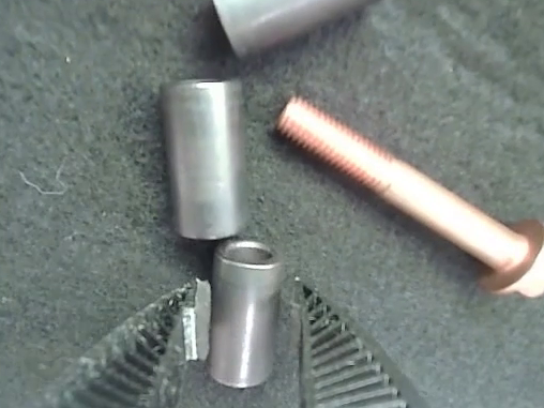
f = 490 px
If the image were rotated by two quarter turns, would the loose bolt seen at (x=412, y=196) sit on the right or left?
Left.
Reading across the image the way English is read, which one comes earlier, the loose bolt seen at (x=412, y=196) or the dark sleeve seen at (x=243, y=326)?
The dark sleeve.
